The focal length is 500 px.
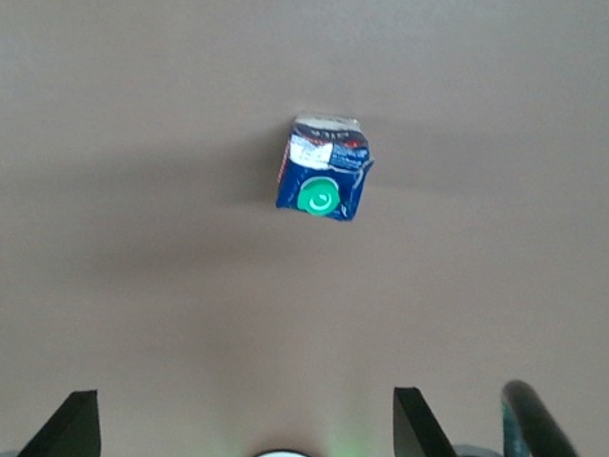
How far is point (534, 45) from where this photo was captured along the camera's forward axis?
569 mm

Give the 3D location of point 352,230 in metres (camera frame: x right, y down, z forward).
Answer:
(0.060, 0.002, 0.635)

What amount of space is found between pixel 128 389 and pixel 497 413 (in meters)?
0.522

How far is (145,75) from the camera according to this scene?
0.577 metres

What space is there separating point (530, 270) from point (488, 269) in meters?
0.054

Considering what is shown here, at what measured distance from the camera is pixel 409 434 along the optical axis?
134 mm

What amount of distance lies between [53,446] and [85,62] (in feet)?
1.821

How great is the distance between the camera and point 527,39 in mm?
566

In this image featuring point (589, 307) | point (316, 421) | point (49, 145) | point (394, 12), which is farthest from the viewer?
point (316, 421)

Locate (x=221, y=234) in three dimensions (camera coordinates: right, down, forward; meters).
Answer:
(-0.107, 0.007, 0.637)

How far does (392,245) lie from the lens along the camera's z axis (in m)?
0.641

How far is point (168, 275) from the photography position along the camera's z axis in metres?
0.654

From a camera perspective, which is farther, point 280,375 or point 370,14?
point 280,375

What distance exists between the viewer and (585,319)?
0.672m

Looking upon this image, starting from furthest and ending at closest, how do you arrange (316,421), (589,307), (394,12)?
(316,421)
(589,307)
(394,12)

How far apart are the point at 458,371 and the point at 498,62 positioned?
40.3 centimetres

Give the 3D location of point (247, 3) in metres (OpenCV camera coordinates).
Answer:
(-0.065, -0.255, 0.554)

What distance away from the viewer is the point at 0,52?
1.861 feet

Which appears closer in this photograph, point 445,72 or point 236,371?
point 445,72

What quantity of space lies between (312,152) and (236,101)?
0.224 metres

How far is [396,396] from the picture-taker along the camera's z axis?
15.1 cm

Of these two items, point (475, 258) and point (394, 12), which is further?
point (475, 258)

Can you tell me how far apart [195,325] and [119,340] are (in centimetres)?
11.1
